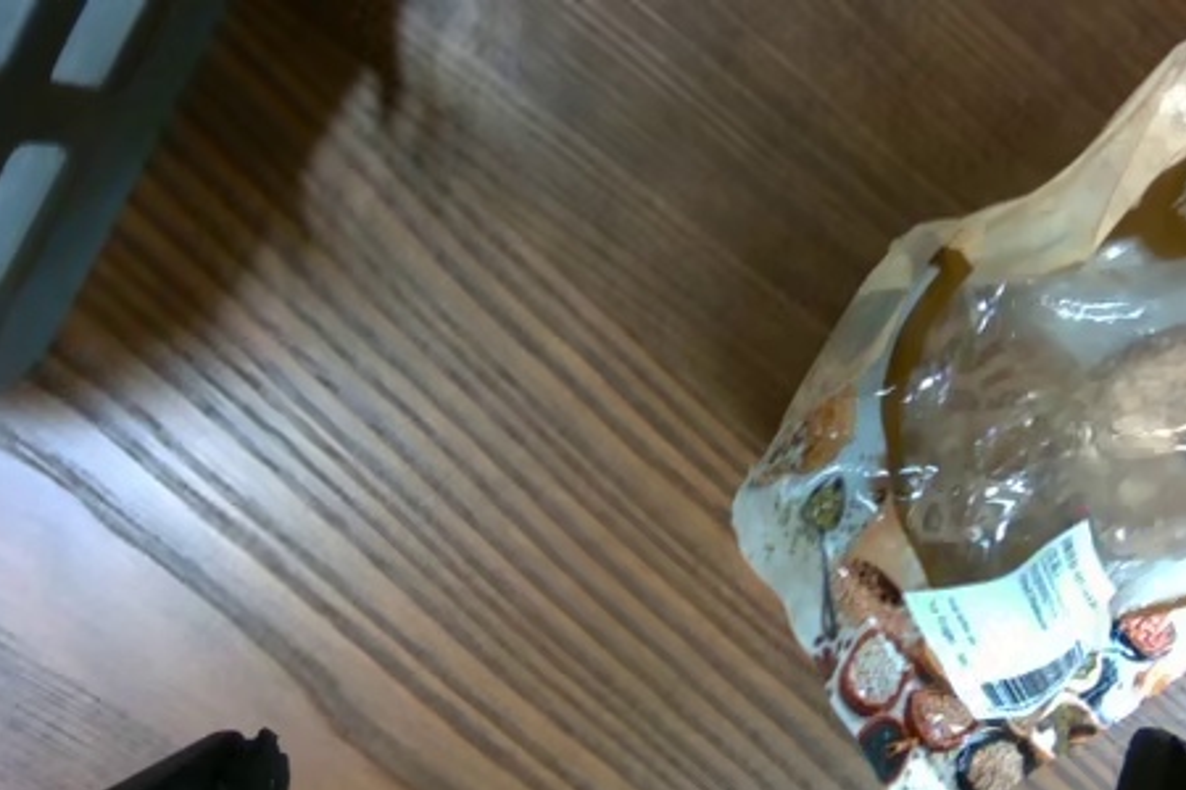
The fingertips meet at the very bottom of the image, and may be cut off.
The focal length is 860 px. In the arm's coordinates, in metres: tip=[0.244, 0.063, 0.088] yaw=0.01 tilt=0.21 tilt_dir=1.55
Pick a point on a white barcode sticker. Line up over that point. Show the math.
White barcode sticker: pixel (1016, 628)
Where the gripper would land: (688, 514)
Gap right in the image ~ 0.067 m
Gap up in the image ~ -0.016 m
Image right, in the arm's axes = (cos(yaw), sin(yaw)) = (cos(0.01), sin(0.01)) = (1.000, 0.010)
Image up, in the arm's axes = (-sin(yaw), cos(yaw)) = (-0.010, 1.000)
Move = gap right * image right + gap up * image up = 0.067 * (1.000, 0.010) + (-0.016) * (-0.010, 1.000) = (0.067, -0.015) m
New position = tip + move = (0.244, 0.063) + (0.067, -0.015) = (0.311, 0.048) m
Length of the move = sqrt(0.067**2 + (-0.015)**2) = 0.069 m
Already lined up (within 0.02 m)? 0.069 >= 0.02, so no
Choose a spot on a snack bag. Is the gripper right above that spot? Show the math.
Snack bag: pixel (1168, 377)
Where the gripper would land: (688, 514)
Gap right in the image ~ 0.086 m
Gap up in the image ~ 0.036 m
Image right, in the arm's axes = (cos(yaw), sin(yaw)) = (cos(0.01), sin(0.01)) = (1.000, 0.010)
Image up, in the arm's axes = (-sin(yaw), cos(yaw)) = (-0.010, 1.000)
Move = gap right * image right + gap up * image up = 0.086 * (1.000, 0.010) + 0.036 * (-0.010, 1.000) = (0.086, 0.037) m
New position = tip + move = (0.244, 0.063) + (0.086, 0.037) = (0.330, 0.100) m
Length of the move = sqrt(0.086**2 + 0.037**2) = 0.094 m
Lined up (within 0.02 m)? 0.094 >= 0.02, so no
